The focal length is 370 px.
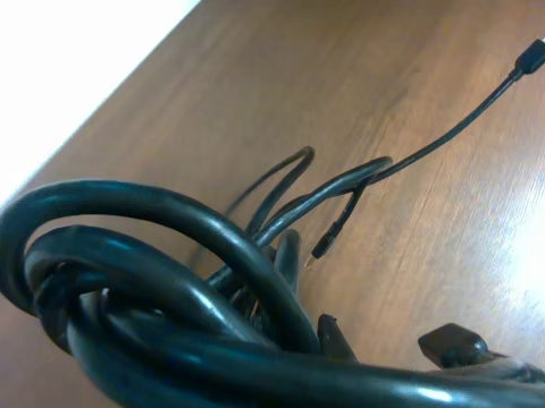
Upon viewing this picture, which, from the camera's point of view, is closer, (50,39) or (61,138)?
(50,39)

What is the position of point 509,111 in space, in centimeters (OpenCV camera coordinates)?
(28.3, -11.1, 41.8)

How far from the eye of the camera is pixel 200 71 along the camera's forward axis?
575mm

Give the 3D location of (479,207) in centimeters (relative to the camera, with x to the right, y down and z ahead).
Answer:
(21.4, 0.4, 36.5)

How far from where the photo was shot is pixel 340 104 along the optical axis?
18.90 inches

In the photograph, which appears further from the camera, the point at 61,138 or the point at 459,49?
the point at 61,138

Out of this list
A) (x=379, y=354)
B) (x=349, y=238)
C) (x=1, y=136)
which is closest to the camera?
(x=379, y=354)

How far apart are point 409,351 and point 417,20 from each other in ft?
1.554

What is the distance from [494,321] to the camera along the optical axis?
308mm

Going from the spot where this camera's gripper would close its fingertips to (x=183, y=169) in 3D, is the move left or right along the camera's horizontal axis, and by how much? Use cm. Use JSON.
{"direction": "left", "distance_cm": 11.8}

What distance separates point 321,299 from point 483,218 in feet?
0.602

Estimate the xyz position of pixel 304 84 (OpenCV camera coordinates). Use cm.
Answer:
(4.6, -16.7, 51.3)

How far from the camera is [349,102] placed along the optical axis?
0.478 meters

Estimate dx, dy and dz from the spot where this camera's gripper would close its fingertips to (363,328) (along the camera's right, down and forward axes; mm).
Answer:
(77, 79, 234)

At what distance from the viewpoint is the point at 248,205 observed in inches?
16.78

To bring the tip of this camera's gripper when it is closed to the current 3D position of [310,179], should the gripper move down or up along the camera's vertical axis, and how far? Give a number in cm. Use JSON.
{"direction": "up", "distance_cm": 6.2}

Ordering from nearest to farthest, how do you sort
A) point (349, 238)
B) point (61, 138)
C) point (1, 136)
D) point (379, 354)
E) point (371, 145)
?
point (379, 354), point (349, 238), point (371, 145), point (1, 136), point (61, 138)

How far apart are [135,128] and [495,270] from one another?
48.2 cm

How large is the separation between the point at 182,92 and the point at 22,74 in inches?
7.65

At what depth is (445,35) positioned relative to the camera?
0.508 meters

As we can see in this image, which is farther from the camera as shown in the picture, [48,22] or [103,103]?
[103,103]

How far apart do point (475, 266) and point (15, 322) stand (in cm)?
47.7

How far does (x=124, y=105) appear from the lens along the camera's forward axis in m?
0.567

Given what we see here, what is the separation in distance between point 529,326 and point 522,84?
303mm

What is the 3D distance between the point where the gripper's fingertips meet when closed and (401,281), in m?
0.278

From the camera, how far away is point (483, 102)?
1.391 feet

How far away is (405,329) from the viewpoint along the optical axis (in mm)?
321
